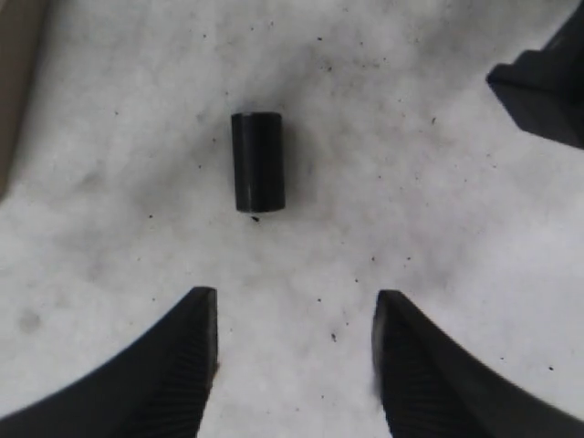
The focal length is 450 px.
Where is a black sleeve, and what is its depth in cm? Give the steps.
Pixel: (257, 161)
Opposite edges: (256, 112), (260, 211)
Span in the image = √((260 - 256)² + (211 - 112)²) = 99 px
True span ≈ 3.2 cm
Depth = focal length · true span / span in the image = 450 · 3.2 / 99 = 14.5 cm
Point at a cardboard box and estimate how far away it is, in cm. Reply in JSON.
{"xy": [16, 82], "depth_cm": 14.8}
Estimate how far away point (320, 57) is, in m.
0.16
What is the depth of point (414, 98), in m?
0.17
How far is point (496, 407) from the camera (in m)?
0.07
